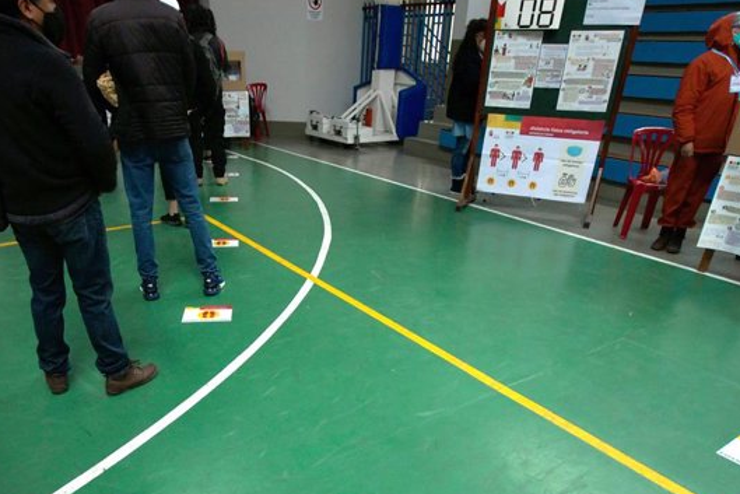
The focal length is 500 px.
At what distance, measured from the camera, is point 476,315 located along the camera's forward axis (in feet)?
10.2

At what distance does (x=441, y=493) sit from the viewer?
1824 millimetres

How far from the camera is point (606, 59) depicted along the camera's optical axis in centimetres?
453

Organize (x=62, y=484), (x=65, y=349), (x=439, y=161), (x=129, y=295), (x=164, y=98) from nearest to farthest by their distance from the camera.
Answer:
(x=62, y=484), (x=65, y=349), (x=164, y=98), (x=129, y=295), (x=439, y=161)

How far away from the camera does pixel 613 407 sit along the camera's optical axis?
230 centimetres

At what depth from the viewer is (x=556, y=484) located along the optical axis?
1.87 m

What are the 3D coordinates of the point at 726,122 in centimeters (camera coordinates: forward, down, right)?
(379, -98, 281)

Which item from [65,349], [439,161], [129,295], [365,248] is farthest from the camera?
[439,161]

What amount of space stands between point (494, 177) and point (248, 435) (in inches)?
158

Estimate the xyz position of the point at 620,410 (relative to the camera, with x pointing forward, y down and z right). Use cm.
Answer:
(228, 77, 118)

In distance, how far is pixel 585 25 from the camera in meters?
4.56

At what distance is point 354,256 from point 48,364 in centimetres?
217

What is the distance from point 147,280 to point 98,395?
0.98 metres

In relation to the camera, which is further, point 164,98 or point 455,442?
point 164,98

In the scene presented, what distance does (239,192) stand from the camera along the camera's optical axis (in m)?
5.68

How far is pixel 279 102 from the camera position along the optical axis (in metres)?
9.49

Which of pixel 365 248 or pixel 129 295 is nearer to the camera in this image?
pixel 129 295

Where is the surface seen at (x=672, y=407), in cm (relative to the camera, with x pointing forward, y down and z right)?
(231, 77, 145)

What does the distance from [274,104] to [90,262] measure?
313 inches

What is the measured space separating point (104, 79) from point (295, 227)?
1.85m

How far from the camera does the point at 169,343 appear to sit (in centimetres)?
273

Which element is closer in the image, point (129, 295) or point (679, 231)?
point (129, 295)

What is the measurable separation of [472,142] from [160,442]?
4210mm
